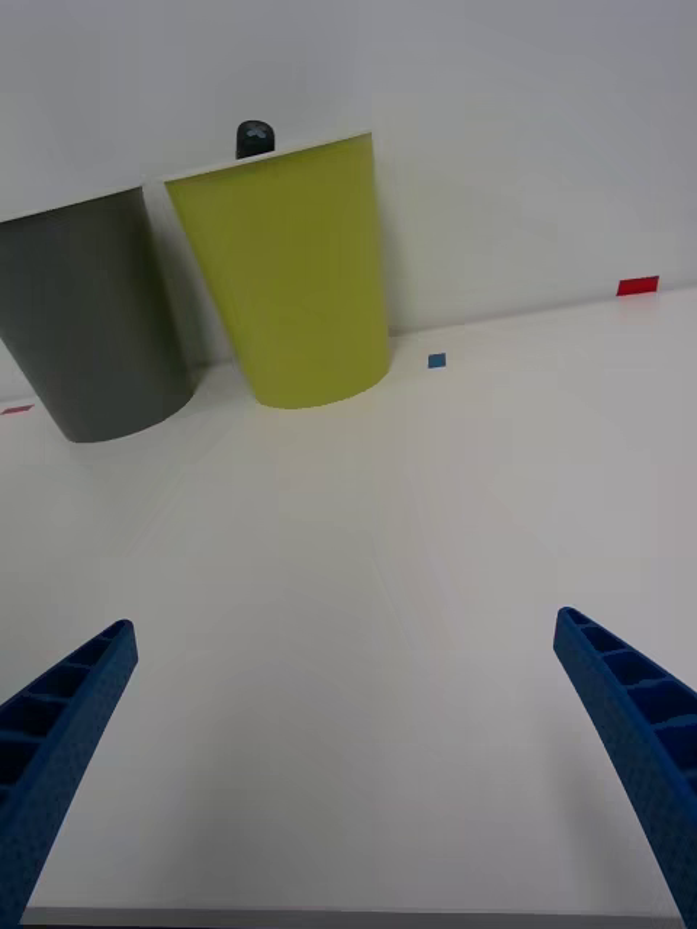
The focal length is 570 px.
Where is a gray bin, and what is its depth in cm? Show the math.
Position in the image: (90, 327)
Endpoints: (56, 209), (118, 437)
Apparent span = √((118 - 56)² + (437 - 209)²) = 236 px
Physical span ≈ 23.1 cm
Depth = focal length × physical span / apparent span = 570 × 23.1 / 236 = 55.8 cm
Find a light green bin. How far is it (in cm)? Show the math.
Position in the image: (298, 277)
Endpoints: (267, 156), (319, 405)
Apparent span = √((319 - 267)² + (405 - 156)²) = 254 px
Physical span ≈ 23.0 cm
Depth = focal length × physical span / apparent span = 570 × 23.0 / 254 = 51.6 cm
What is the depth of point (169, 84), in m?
0.584
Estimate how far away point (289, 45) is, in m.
0.557
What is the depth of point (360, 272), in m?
0.533
